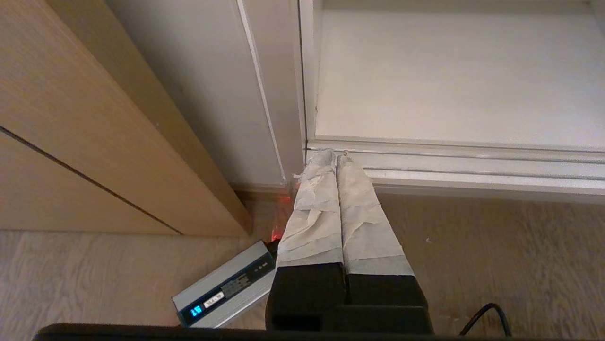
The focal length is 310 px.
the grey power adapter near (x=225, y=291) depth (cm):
62.5
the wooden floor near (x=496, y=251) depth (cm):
65.5
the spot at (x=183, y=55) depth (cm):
37.0
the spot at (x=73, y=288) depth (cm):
66.4
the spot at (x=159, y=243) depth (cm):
70.7
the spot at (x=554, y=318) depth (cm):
60.1
